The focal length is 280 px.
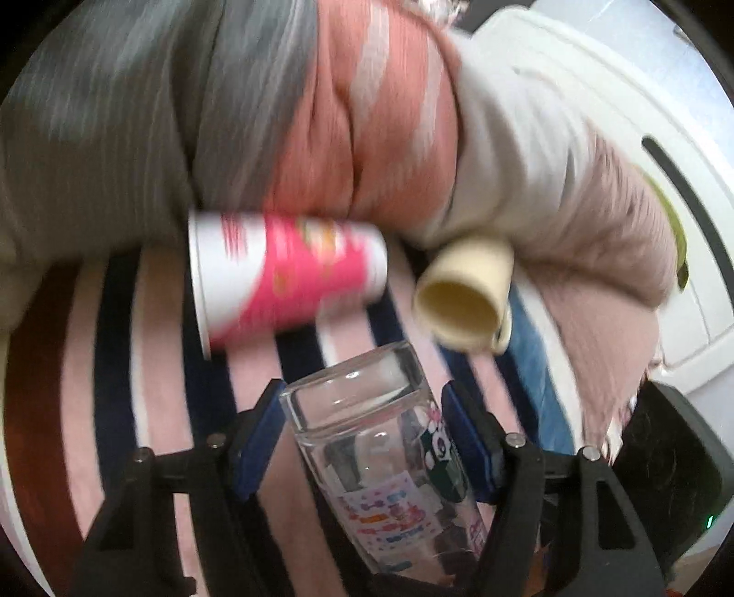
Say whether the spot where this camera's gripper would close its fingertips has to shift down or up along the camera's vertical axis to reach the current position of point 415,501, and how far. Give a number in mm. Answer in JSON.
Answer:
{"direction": "down", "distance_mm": 33}

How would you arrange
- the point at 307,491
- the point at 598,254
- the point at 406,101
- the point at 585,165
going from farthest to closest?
1. the point at 598,254
2. the point at 585,165
3. the point at 307,491
4. the point at 406,101

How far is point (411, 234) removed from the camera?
0.746ft

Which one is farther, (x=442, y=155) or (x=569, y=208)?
(x=569, y=208)

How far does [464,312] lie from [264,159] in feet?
0.686

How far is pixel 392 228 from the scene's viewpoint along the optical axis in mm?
220

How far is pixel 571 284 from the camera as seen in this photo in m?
0.320

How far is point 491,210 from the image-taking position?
0.204 metres

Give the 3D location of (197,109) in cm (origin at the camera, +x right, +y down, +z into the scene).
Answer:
(-6.9, -8.3, 7.8)

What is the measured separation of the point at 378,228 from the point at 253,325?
0.127m

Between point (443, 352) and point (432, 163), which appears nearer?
point (432, 163)

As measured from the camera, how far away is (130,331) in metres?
0.139

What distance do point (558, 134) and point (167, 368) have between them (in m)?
0.329

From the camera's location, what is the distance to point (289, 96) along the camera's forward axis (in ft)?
0.327

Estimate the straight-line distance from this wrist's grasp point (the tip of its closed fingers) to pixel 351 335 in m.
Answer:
0.081

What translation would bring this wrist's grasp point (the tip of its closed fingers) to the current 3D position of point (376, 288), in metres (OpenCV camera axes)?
(0.008, -0.050, 0.065)

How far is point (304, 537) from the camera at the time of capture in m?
0.126

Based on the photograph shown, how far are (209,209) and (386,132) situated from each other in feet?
0.345

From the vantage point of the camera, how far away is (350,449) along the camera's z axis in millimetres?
85

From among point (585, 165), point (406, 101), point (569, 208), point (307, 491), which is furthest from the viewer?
point (569, 208)

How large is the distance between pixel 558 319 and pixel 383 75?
1.201 ft

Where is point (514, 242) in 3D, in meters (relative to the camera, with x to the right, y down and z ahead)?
(0.156, -0.071, 0.260)

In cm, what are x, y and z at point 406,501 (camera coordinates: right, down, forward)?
(1.5, 6.7, 8.2)

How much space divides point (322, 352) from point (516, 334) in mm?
224

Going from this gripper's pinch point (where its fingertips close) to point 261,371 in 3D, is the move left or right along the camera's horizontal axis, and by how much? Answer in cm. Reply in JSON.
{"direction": "left", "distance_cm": 6.7}

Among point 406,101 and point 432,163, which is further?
point 432,163

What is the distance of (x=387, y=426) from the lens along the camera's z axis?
8.7cm
